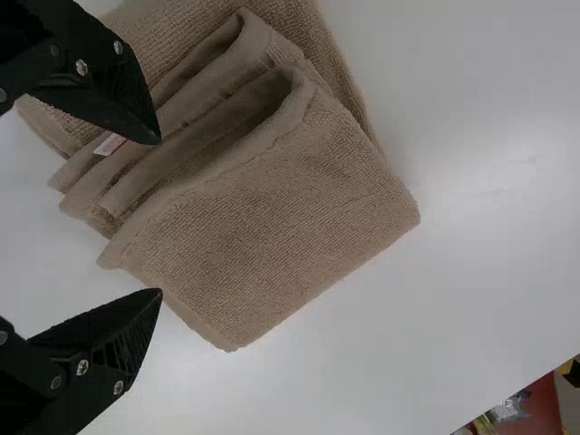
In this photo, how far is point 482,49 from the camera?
0.864 ft

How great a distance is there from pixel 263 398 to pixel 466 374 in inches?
9.49

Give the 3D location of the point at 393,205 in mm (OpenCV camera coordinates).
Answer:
(70, -7, 252)

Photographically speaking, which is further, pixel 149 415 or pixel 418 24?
pixel 149 415

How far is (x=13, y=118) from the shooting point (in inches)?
8.16

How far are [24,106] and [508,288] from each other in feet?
1.444

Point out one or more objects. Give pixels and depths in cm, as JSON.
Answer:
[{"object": "pale tag", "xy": [111, 146], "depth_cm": 20.9}]

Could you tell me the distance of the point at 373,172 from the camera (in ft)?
0.789

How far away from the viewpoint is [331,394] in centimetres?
37.3

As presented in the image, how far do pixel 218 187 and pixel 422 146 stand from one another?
0.543ft

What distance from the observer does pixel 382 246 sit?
26.7 centimetres

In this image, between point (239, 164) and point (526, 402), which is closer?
point (239, 164)

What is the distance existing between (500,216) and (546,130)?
8.4cm

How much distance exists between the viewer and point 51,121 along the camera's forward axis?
8.00 inches

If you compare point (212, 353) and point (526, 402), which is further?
point (526, 402)

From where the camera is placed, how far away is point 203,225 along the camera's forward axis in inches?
9.28

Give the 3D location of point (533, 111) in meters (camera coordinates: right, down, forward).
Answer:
(0.200, -0.088, 0.296)

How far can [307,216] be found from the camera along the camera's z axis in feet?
0.810
